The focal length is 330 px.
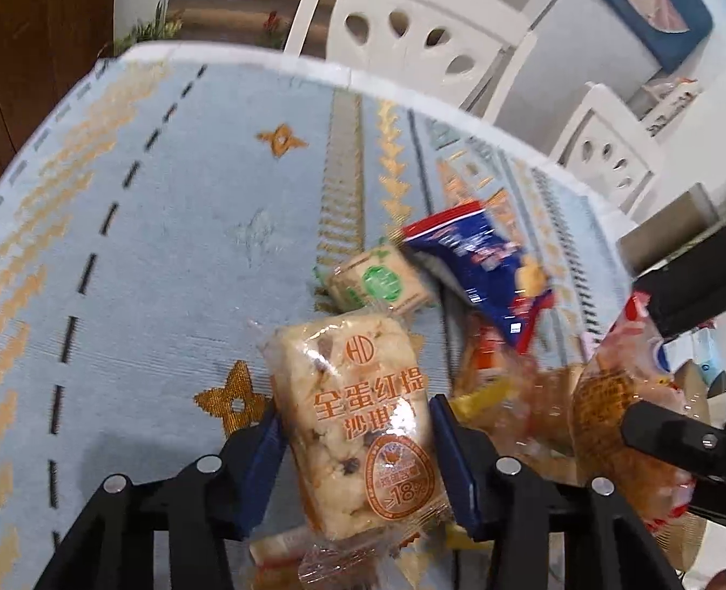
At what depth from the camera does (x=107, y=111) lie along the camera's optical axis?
0.644 feet

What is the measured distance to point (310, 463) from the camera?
0.302ft

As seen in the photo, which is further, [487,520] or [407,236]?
[407,236]

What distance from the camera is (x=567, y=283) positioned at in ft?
1.00

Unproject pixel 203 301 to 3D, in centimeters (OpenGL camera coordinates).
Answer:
(-8.6, -0.3, -16.6)

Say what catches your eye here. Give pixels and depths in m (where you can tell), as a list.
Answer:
- clear-wrapped pastry bar [353,421]
- table [142,221]: 0.171 m
- green round label [380,283]: 0.191 m

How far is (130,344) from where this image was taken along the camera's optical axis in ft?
0.46

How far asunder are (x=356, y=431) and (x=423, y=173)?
0.25m

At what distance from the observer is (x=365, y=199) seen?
242 mm

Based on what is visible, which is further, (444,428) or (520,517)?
(444,428)

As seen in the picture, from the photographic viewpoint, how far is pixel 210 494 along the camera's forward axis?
0.06 meters

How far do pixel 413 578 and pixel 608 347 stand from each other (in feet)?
0.52

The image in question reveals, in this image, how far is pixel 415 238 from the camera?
0.713 feet

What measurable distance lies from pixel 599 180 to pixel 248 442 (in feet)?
2.66

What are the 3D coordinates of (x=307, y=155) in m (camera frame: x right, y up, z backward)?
(-0.043, 0.110, -0.243)

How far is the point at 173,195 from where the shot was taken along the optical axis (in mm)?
186

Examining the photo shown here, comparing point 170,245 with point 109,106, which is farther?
point 109,106

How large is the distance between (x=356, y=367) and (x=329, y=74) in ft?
1.15
